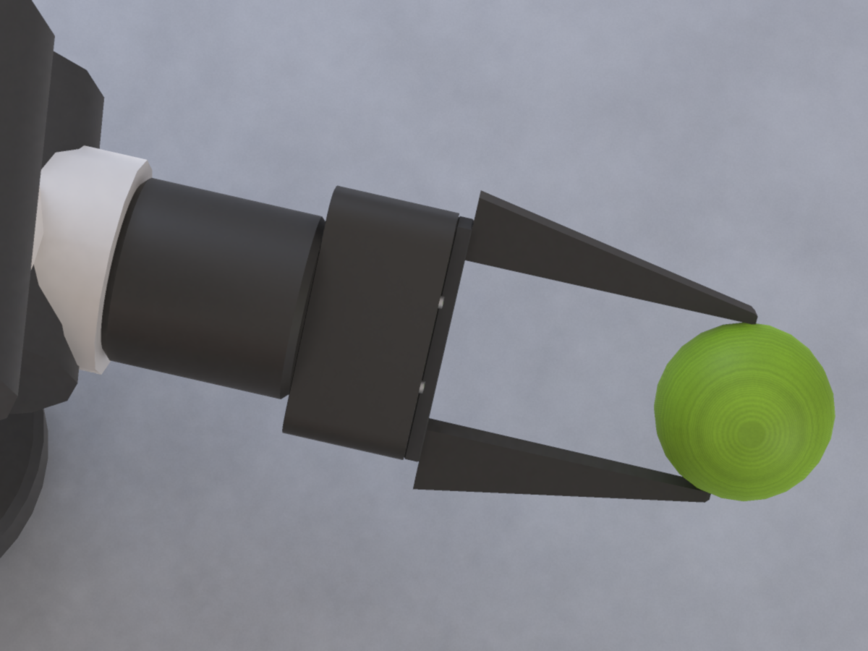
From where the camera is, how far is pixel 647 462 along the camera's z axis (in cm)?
94.8

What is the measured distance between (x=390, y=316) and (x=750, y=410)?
139mm

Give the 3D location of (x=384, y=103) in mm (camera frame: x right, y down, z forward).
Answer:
(-23, -105, 991)

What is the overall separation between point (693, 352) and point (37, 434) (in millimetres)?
286

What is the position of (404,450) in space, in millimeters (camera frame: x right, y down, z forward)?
(-11, 48, 803)

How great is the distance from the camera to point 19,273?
0.625 meters

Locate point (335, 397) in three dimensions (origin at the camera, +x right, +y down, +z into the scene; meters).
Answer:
(-0.038, 0.027, 0.798)

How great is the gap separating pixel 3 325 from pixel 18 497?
28.2cm

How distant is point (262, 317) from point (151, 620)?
192 mm

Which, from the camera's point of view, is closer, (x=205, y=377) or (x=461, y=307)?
(x=205, y=377)

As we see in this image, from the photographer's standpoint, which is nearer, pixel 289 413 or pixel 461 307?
pixel 289 413

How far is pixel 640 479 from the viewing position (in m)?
0.808

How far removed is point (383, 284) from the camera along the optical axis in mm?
787

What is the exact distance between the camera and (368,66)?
997mm

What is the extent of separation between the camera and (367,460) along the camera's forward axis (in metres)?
0.934

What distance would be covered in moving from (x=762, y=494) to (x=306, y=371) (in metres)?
0.178

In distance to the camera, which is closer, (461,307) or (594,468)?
(594,468)

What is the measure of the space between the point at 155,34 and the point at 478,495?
267mm

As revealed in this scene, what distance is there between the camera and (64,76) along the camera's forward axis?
0.797m

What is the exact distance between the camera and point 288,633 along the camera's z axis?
2.971 ft

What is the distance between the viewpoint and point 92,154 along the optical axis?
31.27 inches
